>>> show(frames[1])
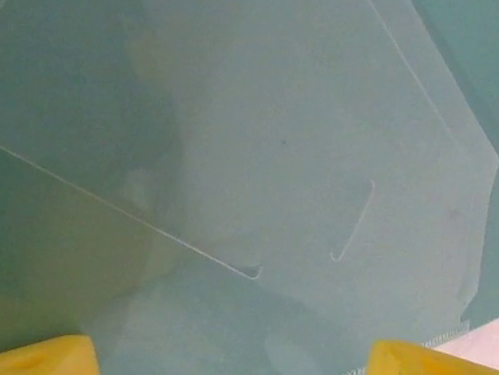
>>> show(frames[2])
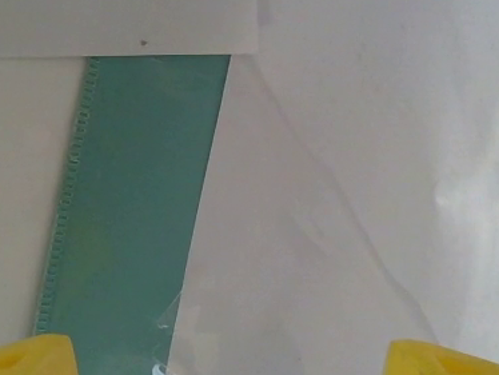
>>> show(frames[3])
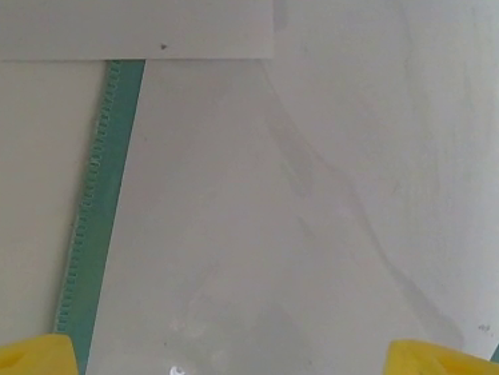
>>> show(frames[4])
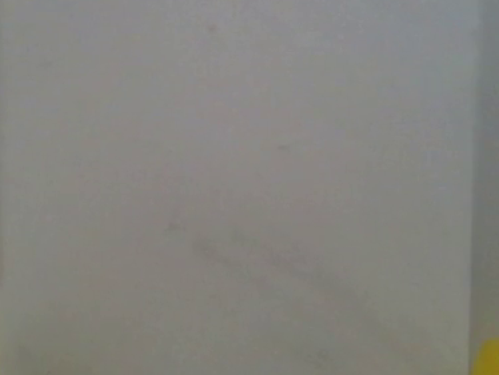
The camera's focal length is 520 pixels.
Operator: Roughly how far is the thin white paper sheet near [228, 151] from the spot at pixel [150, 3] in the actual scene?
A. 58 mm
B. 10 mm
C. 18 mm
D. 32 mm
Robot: D
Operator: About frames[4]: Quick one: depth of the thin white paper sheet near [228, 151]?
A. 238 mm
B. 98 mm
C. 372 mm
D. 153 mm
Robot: B
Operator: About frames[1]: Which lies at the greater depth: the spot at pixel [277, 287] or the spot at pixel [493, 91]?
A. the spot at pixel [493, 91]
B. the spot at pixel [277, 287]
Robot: A
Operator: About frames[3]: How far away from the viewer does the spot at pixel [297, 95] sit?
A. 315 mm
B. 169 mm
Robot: B
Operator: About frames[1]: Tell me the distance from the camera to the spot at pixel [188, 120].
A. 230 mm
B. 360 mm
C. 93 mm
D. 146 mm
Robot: C
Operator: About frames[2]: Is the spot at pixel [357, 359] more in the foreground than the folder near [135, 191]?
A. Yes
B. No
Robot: B
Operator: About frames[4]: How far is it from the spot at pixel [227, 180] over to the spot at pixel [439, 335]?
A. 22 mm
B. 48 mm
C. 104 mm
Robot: B
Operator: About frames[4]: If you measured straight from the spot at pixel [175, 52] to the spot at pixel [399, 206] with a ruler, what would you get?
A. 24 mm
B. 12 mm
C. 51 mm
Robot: C
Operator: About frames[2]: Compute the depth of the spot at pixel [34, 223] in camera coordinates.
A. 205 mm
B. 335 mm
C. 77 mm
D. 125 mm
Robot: D
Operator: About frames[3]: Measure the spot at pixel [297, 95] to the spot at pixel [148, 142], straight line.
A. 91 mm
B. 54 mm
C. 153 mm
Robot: B
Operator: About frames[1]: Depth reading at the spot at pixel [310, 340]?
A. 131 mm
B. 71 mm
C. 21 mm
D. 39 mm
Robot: A
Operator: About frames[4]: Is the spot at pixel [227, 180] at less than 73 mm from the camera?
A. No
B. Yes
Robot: A
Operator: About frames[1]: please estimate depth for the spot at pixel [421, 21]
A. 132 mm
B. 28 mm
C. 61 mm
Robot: A
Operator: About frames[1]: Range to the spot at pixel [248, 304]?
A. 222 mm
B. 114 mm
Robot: B
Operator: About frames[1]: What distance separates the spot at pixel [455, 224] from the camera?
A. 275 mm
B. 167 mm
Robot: B
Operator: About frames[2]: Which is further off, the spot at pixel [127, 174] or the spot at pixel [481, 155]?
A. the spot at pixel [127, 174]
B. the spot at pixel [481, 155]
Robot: B
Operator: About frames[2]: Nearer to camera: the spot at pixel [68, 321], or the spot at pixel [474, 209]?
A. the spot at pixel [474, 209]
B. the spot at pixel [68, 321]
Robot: B
